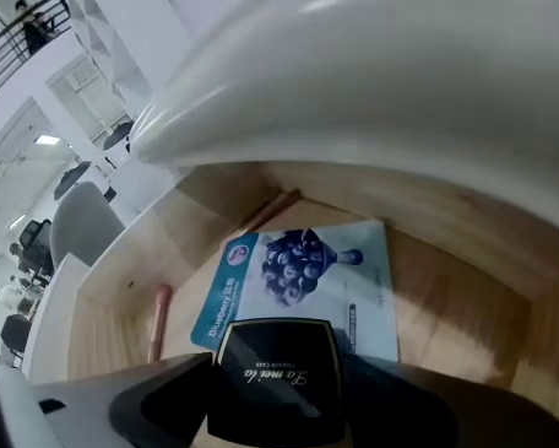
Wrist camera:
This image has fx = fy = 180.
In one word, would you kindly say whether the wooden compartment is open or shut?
Open
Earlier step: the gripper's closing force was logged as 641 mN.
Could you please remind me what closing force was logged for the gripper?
The logged closing force was 641 mN.
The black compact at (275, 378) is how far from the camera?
0.076 m.
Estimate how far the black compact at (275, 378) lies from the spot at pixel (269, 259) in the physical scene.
0.101 m.
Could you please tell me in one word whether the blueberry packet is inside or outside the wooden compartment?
Inside
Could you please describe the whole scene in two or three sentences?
A wooden compartment holds a blue and white packet with a picture of blueberries, along with slim reddish-brown items near its edges. A black case with light lettering is at the gripper in the foreground, and a large, smooth white shape hangs over the top of the view. Behind, there is a bright indoor space with chairs, round dark tables and a railing.
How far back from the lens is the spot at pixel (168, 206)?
0.179 m.
